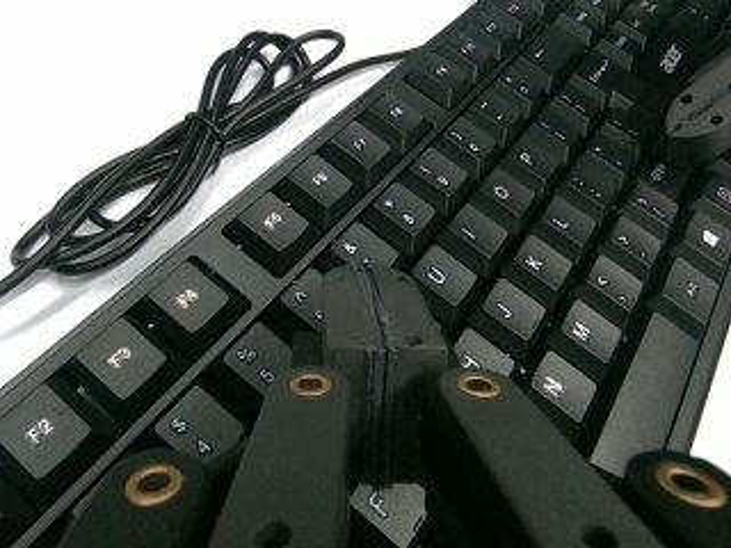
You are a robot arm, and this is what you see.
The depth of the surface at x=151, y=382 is 0.099 meters.
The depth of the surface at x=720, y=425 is 0.149 meters.
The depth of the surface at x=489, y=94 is 0.170 meters.
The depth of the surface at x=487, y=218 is 0.143 meters.
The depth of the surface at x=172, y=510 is 0.049 meters.
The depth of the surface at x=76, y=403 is 0.094 meters.
